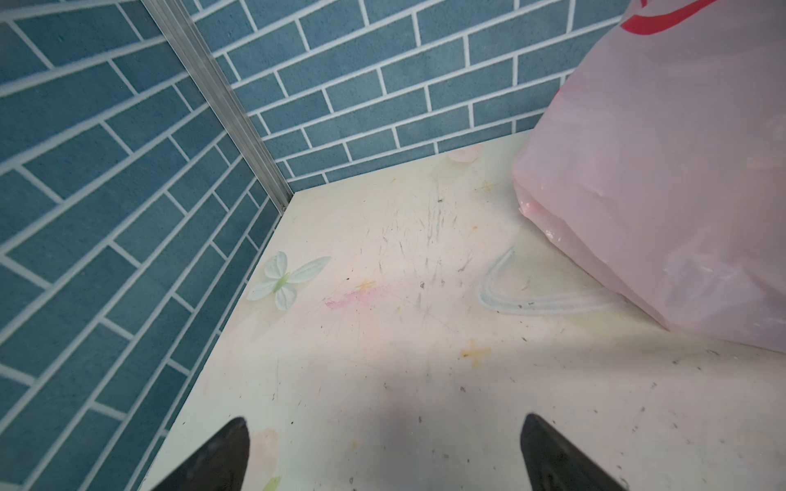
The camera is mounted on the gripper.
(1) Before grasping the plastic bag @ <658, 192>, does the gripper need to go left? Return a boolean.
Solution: false
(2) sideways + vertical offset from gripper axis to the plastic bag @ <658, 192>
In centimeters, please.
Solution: right 16 cm, up 5 cm
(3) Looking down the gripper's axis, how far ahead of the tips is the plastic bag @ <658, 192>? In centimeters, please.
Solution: 9 cm
